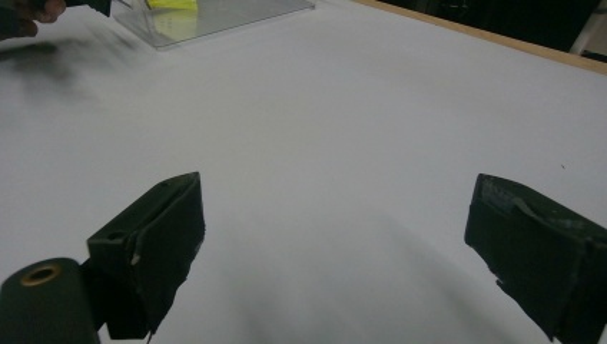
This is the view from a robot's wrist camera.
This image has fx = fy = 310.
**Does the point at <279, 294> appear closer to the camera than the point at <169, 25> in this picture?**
Yes

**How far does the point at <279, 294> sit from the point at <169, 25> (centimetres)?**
40.5cm

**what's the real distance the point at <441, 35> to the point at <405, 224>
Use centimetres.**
30.7cm

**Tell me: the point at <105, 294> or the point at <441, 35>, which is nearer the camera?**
The point at <105, 294>

